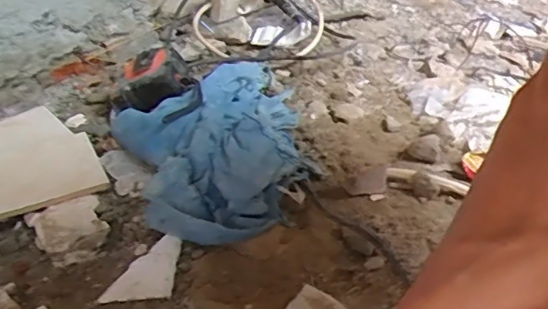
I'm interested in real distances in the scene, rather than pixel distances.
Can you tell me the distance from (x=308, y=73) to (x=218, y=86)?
0.147 meters

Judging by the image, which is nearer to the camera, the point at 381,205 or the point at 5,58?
the point at 381,205

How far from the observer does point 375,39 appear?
837mm

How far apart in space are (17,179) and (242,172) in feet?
0.722

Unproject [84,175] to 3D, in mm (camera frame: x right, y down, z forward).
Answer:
(-189, 21, 540)

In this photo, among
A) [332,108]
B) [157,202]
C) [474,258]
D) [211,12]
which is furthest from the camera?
[211,12]

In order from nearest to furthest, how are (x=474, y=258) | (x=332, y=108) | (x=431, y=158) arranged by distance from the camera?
1. (x=474, y=258)
2. (x=431, y=158)
3. (x=332, y=108)

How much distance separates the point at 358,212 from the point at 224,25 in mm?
480

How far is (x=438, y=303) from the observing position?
0.601 ft

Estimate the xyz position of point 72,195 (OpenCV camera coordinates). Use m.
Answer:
(-0.194, 0.039, 0.519)

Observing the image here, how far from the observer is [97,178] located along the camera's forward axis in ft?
1.767

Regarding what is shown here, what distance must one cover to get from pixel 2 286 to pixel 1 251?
0.045m

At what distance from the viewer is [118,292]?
0.435 m

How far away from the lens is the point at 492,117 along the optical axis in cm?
62.8

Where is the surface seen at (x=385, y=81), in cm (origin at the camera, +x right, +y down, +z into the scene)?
(15.2, -9.9, 73.6)

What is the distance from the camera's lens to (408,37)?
0.838 metres

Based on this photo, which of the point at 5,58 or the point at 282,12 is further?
the point at 282,12

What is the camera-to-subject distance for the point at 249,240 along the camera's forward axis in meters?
0.483

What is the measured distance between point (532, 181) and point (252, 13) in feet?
2.588

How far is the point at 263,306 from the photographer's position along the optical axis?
43.5cm

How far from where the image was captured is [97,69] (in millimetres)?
793

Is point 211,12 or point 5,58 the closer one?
point 5,58

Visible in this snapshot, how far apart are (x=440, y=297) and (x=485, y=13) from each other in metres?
0.829
